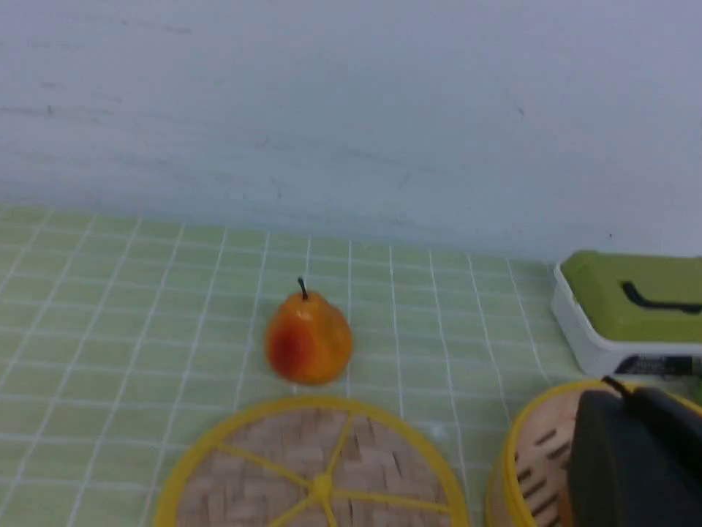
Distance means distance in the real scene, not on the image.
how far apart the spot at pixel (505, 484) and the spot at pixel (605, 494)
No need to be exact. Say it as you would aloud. thirty-six centimetres
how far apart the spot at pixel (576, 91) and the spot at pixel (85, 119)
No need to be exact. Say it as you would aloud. forty-nine centimetres
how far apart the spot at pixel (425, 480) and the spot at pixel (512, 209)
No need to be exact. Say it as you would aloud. thirty-six centimetres
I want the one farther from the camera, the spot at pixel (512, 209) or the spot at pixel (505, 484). the spot at pixel (512, 209)
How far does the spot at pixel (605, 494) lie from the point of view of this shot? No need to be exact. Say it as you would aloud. nine centimetres
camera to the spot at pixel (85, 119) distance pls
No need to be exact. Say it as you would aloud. sixty-seven centimetres
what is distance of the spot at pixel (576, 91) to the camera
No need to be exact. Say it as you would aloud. sixty-five centimetres
